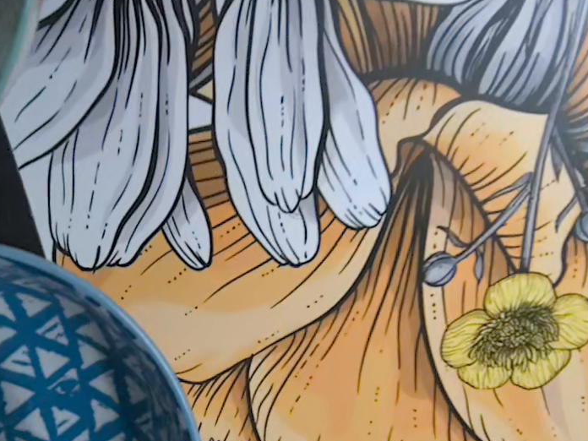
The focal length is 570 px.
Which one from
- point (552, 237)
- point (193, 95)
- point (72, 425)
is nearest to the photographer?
point (72, 425)

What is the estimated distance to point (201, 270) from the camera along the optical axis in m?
0.281

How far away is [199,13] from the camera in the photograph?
254 mm

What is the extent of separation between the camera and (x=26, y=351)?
0.166 m

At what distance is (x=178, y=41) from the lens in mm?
256

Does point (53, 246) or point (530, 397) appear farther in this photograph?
point (530, 397)

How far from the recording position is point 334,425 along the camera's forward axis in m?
0.305

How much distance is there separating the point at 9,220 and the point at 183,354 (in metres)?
0.141

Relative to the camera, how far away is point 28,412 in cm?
16.9

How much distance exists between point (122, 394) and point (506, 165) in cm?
19.1

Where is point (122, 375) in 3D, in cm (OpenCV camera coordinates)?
(-5.3, 4.4, 16.4)

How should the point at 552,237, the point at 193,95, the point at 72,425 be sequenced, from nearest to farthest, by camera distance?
the point at 72,425, the point at 193,95, the point at 552,237

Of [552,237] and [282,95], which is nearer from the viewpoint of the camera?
[282,95]

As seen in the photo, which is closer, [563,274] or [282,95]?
[282,95]

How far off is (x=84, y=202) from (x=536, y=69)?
0.660 ft

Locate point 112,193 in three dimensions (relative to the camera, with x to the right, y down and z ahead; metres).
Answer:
(-0.089, -0.011, 0.270)

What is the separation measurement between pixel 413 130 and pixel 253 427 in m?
0.161

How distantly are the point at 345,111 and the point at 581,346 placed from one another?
156 millimetres

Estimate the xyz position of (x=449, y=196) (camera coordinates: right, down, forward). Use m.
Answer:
(0.066, -0.007, 0.277)

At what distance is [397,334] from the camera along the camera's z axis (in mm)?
293

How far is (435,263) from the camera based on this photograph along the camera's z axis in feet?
0.933

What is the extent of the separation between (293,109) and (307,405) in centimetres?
14.2

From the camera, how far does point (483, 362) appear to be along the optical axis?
299 millimetres
